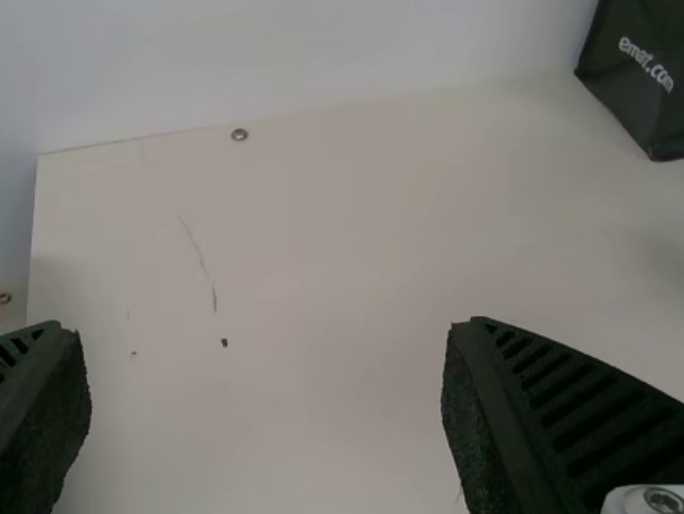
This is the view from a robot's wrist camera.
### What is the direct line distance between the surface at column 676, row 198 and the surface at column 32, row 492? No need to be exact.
0.50m

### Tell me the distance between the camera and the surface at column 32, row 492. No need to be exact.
0.09m

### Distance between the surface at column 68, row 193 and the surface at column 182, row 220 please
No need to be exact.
0.10m

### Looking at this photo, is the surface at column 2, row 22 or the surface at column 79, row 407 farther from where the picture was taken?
The surface at column 2, row 22

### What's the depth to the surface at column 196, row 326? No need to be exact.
0.40m

